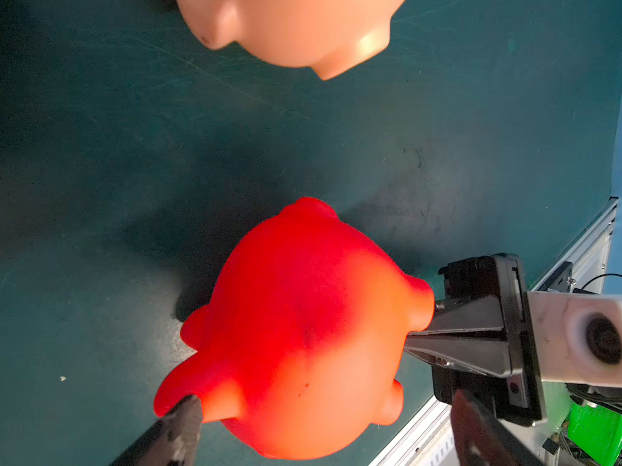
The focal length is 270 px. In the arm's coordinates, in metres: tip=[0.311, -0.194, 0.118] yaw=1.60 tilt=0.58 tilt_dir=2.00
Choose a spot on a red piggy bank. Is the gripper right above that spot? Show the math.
Red piggy bank: pixel (301, 329)
Spot straight below the gripper: (312, 368)
Gap right in the image ≈ -0.001 m
Gap up in the image ≈ 0.012 m
Image right, in the arm's axes = (cos(yaw), sin(yaw)) = (cos(1.60), sin(1.60)) = (-0.029, 1.000)
Image up, in the arm's axes = (-sin(yaw), cos(yaw)) = (-1.000, -0.029)
Move = gap right × image right + gap up × image up = -0.001 × (-0.029, 1.000) + 0.012 × (-1.000, -0.029) = (-0.012, -0.001) m
Target = tip + move = (0.311, -0.194) + (-0.012, -0.001) = (0.299, -0.195) m
Length of the move = √((-0.012)² + (-0.001)²) = 0.012 m
Lined up (within 0.02 m)? 0.012 < 0.02, so yes
